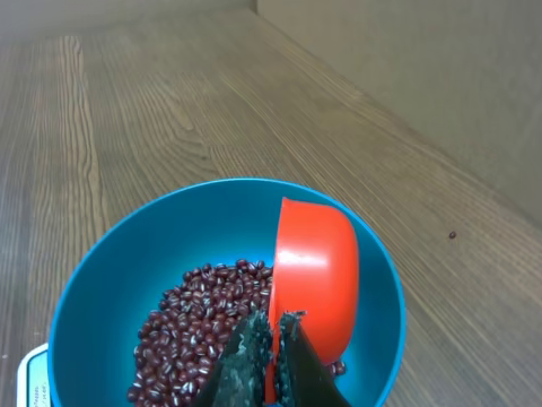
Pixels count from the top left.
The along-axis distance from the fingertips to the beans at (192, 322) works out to 9.8 centimetres.
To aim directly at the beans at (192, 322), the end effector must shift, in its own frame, down.
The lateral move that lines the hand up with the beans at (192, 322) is 5.3 centimetres left.
